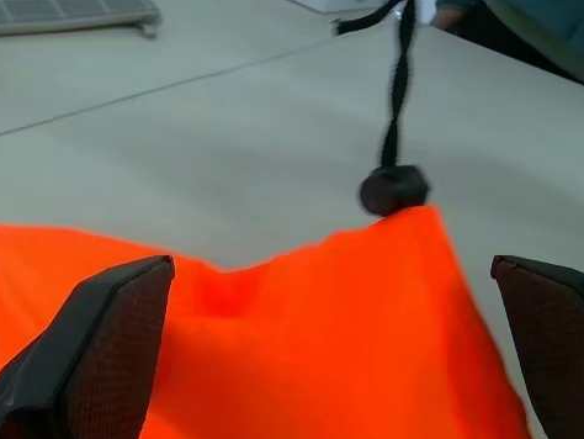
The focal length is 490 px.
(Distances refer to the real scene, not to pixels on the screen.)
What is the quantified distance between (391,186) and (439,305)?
3.9 cm

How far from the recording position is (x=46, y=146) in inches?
10.56

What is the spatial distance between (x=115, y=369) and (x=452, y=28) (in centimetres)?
83.8

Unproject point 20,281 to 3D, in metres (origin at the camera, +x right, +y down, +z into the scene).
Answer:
(-0.077, 0.018, 0.135)

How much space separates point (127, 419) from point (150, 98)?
29.7cm

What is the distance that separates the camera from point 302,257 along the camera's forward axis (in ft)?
0.45

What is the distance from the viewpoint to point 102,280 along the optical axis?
7.9 centimetres

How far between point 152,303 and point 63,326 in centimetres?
2.3

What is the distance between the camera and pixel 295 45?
0.51m

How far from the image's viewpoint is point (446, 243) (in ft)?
0.37

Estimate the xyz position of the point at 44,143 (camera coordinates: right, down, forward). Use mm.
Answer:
(-138, -42, 269)

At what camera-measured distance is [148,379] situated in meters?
0.09

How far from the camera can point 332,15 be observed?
638 mm

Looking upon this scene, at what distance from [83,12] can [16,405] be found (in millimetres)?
416

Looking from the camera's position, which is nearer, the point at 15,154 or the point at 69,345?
the point at 69,345

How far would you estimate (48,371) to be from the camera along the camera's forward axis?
0.06 m

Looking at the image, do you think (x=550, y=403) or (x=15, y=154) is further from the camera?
(x=15, y=154)

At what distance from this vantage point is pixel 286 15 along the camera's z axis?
1.930 feet

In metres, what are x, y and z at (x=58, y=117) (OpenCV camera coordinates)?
(-0.142, -0.062, 0.295)

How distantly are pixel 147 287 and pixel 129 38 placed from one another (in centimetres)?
38.3
